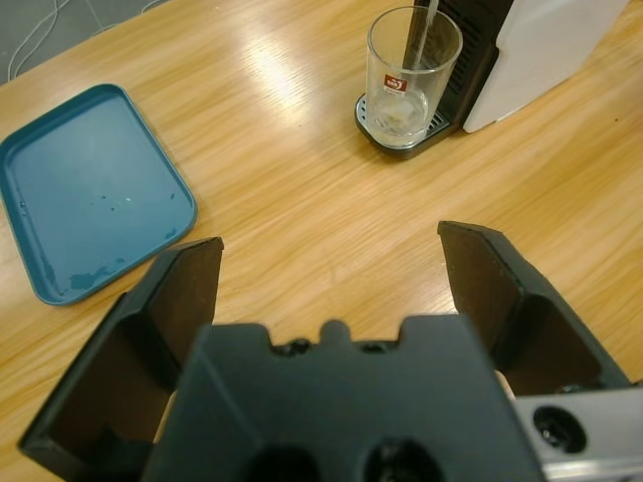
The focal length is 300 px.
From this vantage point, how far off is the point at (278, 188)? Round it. 12 in
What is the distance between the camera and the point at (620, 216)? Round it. 11 in
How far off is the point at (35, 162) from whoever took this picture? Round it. 13 in
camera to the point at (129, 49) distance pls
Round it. 15 in
